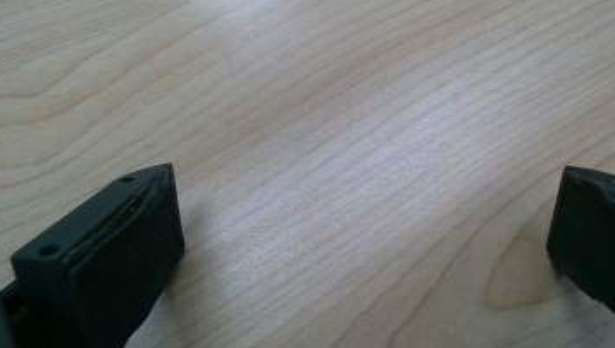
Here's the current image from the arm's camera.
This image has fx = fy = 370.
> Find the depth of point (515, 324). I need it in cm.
The depth is 8 cm.
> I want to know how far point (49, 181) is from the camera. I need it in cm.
It's roughly 11 cm from the lens.
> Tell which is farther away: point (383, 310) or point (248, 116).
Point (248, 116) is further away.
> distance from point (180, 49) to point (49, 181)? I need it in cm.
My estimate is 6 cm.
